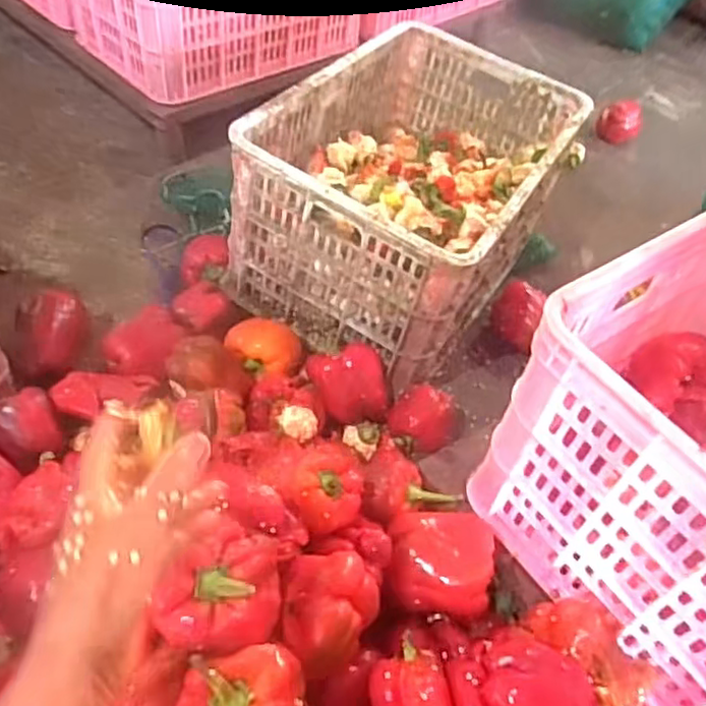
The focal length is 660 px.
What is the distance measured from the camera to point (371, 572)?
2.047ft

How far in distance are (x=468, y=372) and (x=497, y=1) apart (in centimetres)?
120.6

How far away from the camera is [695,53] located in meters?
1.78

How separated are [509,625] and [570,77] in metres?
1.50

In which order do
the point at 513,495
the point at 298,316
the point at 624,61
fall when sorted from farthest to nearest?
the point at 624,61 > the point at 298,316 > the point at 513,495

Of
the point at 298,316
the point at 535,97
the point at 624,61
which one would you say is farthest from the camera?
the point at 624,61

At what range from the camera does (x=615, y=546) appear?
574mm

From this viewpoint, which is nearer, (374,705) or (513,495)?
(374,705)

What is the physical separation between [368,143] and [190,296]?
35.8cm

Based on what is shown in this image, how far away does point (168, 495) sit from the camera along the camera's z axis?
1.018 ft

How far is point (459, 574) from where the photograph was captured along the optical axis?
2.084ft

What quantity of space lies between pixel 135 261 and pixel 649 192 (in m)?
1.02

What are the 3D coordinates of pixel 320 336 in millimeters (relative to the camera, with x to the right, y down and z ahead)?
(-46, -24, 959)

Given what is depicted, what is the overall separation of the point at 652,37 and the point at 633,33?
0.06 m

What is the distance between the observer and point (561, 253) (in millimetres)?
1232

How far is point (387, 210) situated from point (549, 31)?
1.23m

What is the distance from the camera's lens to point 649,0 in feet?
5.53

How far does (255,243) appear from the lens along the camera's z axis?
0.91 m

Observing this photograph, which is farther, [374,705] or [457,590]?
[457,590]

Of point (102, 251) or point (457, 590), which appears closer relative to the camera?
point (457, 590)

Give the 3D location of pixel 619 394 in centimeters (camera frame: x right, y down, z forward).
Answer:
(19.7, 3.1, 49.2)

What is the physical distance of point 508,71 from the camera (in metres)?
1.08

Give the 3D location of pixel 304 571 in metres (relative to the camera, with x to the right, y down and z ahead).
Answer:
(-0.043, 0.194, 0.589)
